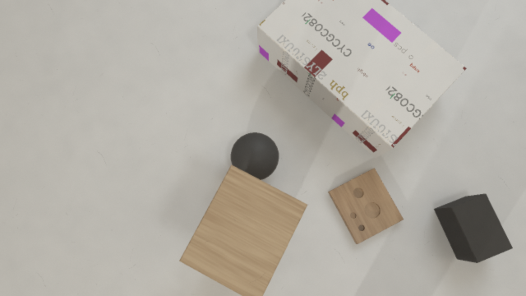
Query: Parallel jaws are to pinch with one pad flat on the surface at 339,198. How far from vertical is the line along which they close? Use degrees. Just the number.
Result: 1
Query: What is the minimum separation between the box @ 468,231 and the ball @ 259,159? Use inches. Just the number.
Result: 7.7
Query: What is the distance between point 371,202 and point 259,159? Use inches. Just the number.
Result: 5.9
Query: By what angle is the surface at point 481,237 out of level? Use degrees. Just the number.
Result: 0
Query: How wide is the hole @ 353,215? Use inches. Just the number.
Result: 0.3
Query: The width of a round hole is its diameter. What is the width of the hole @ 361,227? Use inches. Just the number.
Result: 0.3
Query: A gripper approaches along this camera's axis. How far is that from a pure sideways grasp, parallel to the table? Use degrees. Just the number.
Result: 79
